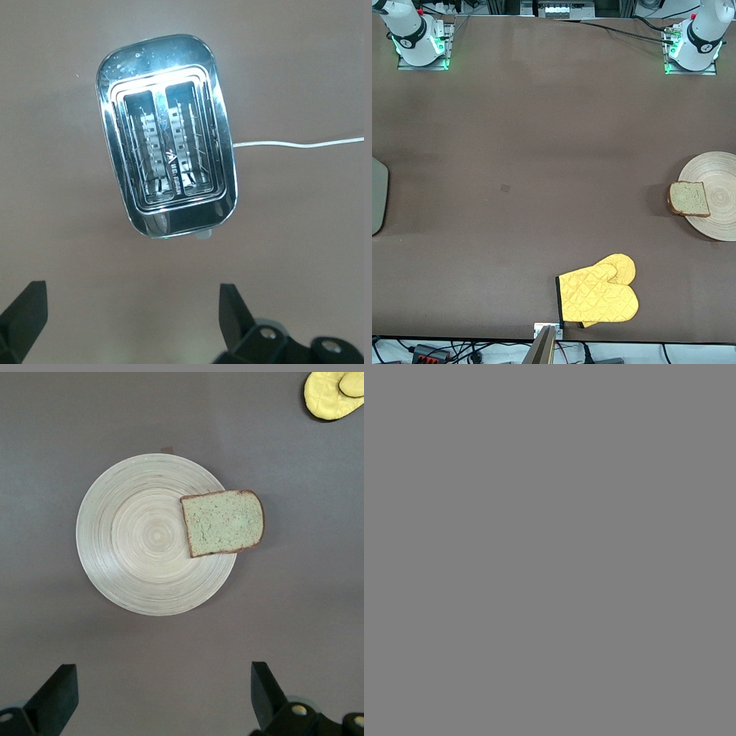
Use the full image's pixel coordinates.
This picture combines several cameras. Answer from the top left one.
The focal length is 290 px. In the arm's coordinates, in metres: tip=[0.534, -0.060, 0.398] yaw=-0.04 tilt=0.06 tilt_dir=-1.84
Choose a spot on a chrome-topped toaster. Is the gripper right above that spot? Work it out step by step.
Chrome-topped toaster: at (160, 65)
Where the gripper would land: (147, 199)
Offset right in the picture ≈ 0.017 m
Offset up in the picture ≈ 0.165 m
Picture right, in the arm's axes = (cos(yaw), sin(yaw)) = (cos(-0.04), sin(-0.04)) = (0.999, -0.040)
Picture up, in the arm's axes = (-sin(yaw), cos(yaw)) = (0.040, 0.999)
Move = offset right × picture right + offset up × picture up = 0.017 × (0.999, -0.040) + 0.165 × (0.040, 0.999) = (0.024, 0.164) m
Goal = tip + move = (0.534, -0.060) + (0.024, 0.164) = (0.558, 0.104) m
Length of the move = √(0.024² + 0.164²) = 0.166 m
Lined up (within 0.02 m)? 0.166 ≥ 0.02, so no
